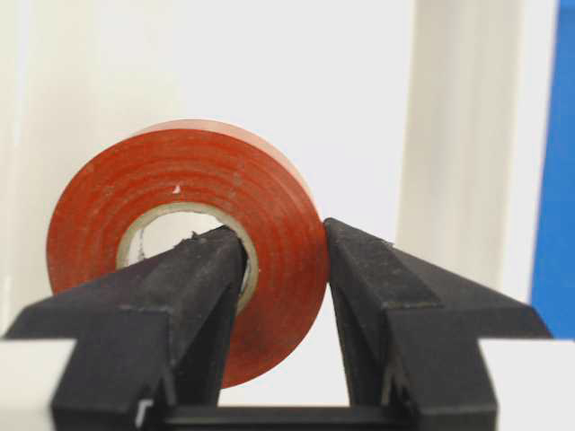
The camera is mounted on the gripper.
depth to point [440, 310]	9.3 cm
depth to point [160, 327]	8.7 cm
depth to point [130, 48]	24.4 cm
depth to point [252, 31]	23.8 cm
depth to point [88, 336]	8.2 cm
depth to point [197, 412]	8.1 cm
